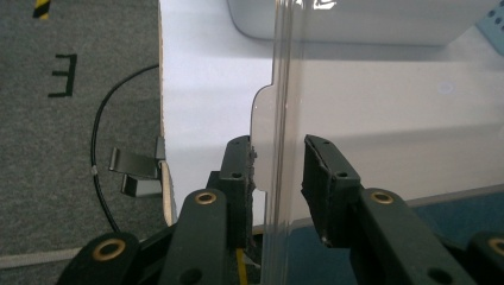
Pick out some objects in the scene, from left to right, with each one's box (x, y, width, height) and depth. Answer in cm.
black cable: [90, 64, 69, 168], 82.0 cm
black metal clamp: [109, 137, 56, 60], 23.0 cm

